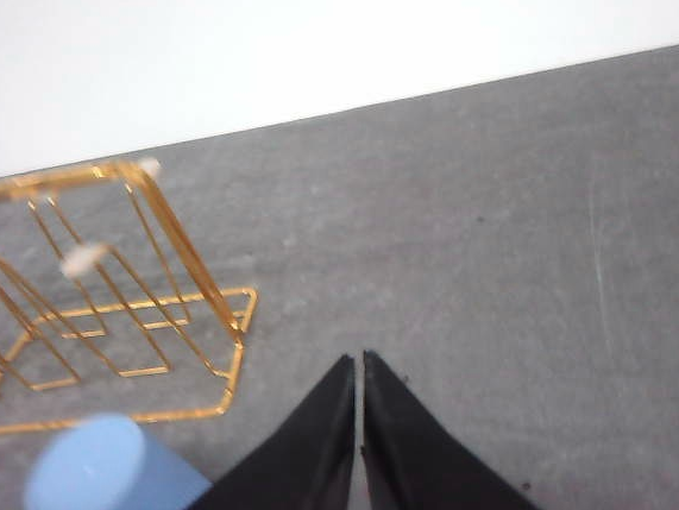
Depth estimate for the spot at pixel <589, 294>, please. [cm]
About 39.1 centimetres

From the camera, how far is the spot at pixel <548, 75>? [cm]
About 66.6 centimetres

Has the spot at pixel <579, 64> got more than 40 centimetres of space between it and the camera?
Yes

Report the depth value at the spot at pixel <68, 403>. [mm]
About 444 millimetres

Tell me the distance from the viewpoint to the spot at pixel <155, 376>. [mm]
About 442 millimetres

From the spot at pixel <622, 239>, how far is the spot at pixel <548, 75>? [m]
About 0.326 metres

